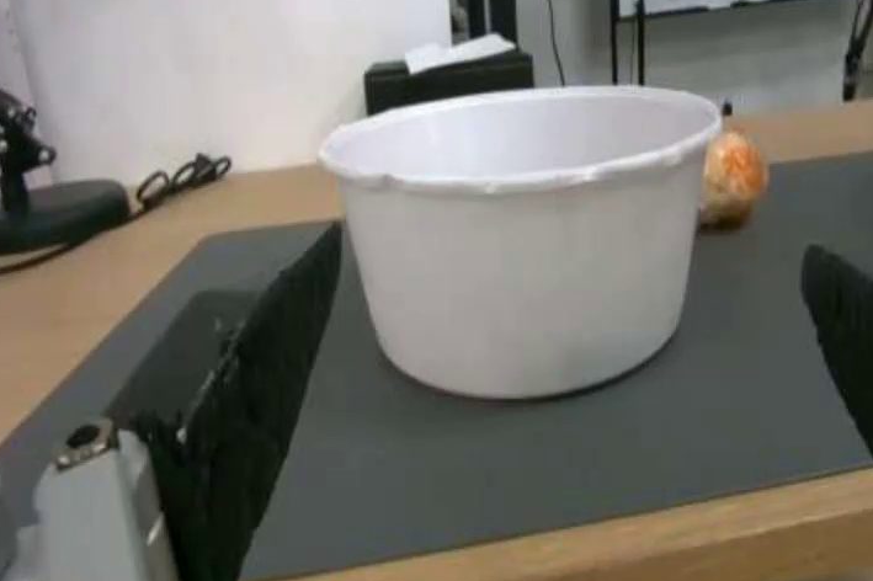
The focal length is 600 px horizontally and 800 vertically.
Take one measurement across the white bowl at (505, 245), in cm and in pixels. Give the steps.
Physical span ≈ 17.6 cm
Opposite edges: (356, 256), (693, 232)
Span in pixels = √((693 − 356)² + (256 − 232)²) = 338 px
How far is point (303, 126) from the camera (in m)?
0.795
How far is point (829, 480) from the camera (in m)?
0.253
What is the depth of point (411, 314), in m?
0.291
